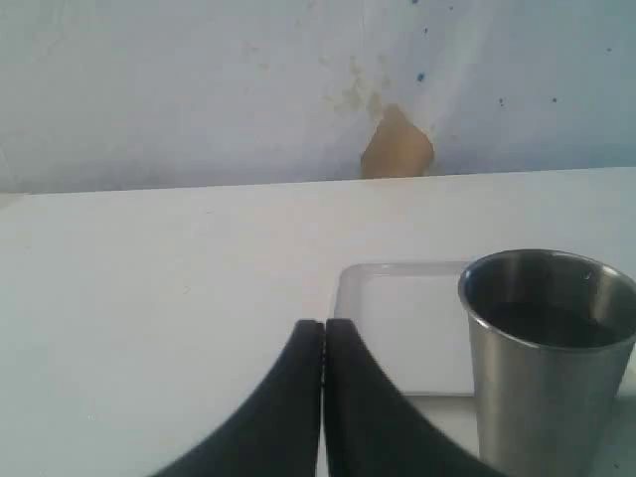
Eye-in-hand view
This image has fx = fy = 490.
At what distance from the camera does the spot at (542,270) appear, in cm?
The camera is 26.8 centimetres from the spot at (542,270).
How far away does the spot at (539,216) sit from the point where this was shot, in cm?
It's roughly 57.9 centimetres from the lens.
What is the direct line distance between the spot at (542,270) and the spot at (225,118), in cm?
It comes to 59.3 centimetres.
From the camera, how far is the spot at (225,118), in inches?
I'd estimate 30.1 inches.
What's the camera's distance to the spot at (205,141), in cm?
That's 78.7 centimetres.
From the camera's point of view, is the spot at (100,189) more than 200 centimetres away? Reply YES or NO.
NO
